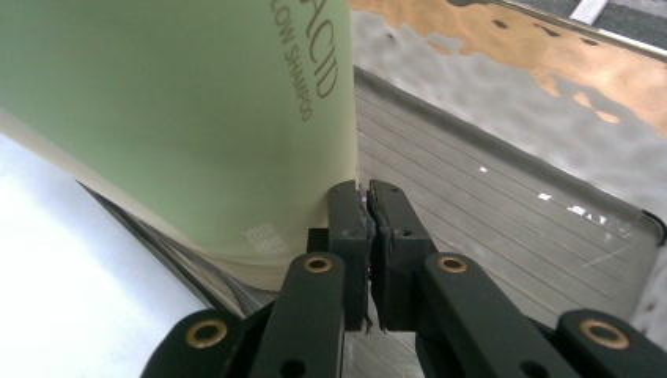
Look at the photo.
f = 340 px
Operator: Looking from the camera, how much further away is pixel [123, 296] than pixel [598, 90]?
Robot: 38mm
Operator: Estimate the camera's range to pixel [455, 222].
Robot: 172mm
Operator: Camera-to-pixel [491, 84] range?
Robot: 166mm
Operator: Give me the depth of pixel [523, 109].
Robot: 165mm
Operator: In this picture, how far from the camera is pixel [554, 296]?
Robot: 153mm
